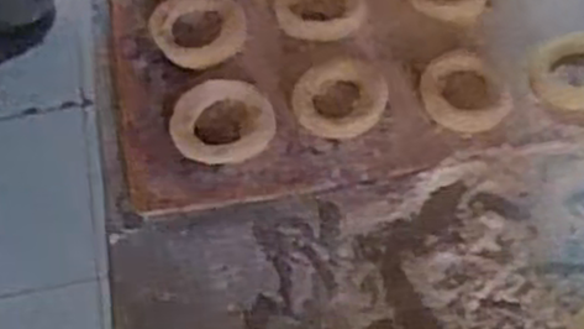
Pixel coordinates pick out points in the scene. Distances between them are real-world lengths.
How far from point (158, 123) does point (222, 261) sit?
0.11 metres

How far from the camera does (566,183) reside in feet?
1.86

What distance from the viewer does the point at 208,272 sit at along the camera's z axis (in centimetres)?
54.6

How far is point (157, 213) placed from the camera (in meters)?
0.57

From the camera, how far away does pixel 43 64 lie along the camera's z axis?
192.4 centimetres

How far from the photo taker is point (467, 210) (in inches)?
22.17

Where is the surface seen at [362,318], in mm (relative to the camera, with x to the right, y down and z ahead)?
(40, 87, 522)

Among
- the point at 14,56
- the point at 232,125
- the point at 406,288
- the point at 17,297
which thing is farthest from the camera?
the point at 14,56

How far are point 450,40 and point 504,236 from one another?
149mm

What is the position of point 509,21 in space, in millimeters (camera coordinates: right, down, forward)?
(149, -98, 635)

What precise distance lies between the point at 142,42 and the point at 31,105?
129.9 centimetres

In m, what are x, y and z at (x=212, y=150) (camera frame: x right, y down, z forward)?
(-0.049, -0.009, 0.583)

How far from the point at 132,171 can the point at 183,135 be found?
0.04 metres

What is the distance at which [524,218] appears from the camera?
556 mm

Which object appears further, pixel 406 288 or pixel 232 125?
pixel 232 125

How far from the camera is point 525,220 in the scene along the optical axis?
55.5cm

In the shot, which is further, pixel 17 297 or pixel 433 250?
pixel 17 297

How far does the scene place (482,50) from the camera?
62.0 cm

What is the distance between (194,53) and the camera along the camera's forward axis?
630 millimetres

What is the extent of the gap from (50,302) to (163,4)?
113.2 cm

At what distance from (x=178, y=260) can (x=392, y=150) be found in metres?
0.15

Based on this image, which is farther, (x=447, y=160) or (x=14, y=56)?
(x=14, y=56)

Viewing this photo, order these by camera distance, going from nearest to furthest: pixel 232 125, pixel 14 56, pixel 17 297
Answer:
pixel 232 125 < pixel 17 297 < pixel 14 56
